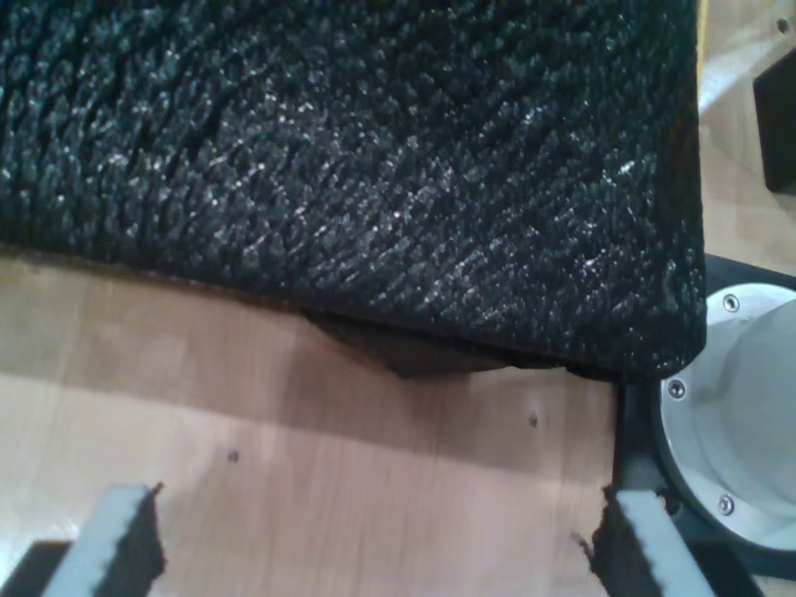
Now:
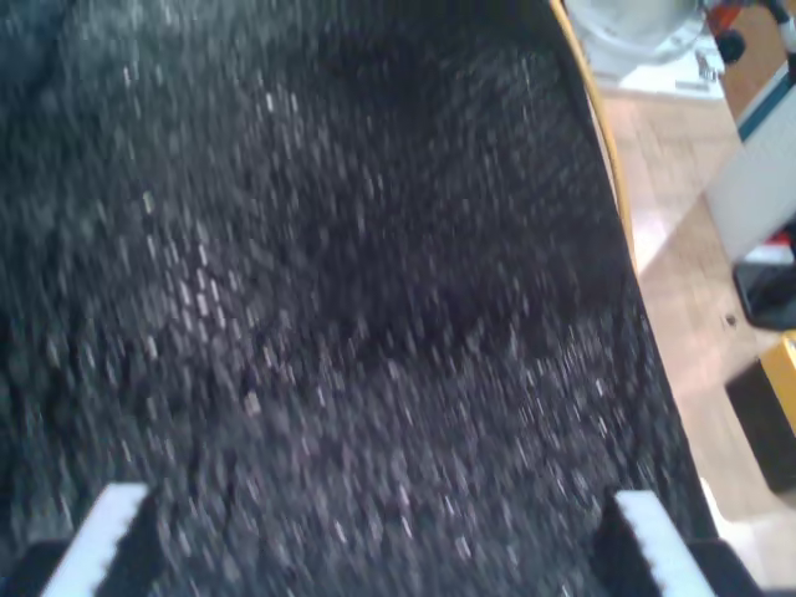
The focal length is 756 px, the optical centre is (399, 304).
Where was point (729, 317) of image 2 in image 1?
[781, 22]
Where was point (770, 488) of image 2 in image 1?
[767, 185]
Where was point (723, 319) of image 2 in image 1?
[774, 22]
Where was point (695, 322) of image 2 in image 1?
[745, 19]
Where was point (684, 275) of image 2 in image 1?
out of view
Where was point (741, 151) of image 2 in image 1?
out of view
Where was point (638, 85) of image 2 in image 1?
out of view
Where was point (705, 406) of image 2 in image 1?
[728, 95]
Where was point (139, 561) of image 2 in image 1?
on the gripper
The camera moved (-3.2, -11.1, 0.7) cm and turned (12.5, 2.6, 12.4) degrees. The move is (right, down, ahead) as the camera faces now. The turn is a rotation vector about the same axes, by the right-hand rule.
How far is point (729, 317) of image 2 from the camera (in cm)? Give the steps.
Match in image 1: (781, 22)
Lens distortion: small
Corrected for the turn = (781, 22) rotated by (-12.5, -2.6, -12.4) degrees = (670, 136)
Parallax in y = 136 - 317 = -181 px
Pixels from centre = 136 - 304 = -168 px
Depth = (focal length * move down - pixels from centre * move ahead) / parallax = (756 * (-11.1) - (-168) * 0.7) / (-181) = (-8391.6 - (-117.6)) / (-181) = -8274 / (-181) = 45.7 cm
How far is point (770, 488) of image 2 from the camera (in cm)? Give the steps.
Match in image 1: (767, 185)
Lens distortion: small
Corrected for the turn = (767, 185) rotated by (-12.5, -2.6, -12.4) degrees = (703, 281)
Parallax in y = 281 - 488 = -207 px
Pixels from centre = 281 - 304 = -23 px
Depth = (focal length * move down - pixels from centre * move ahead) / parallax = (756 * (-11.1) - (-23) * 0.7) / (-207) = (-8391.6 - (-16.1)) / (-207) = -8375.5 / (-207) = 40.5 cm
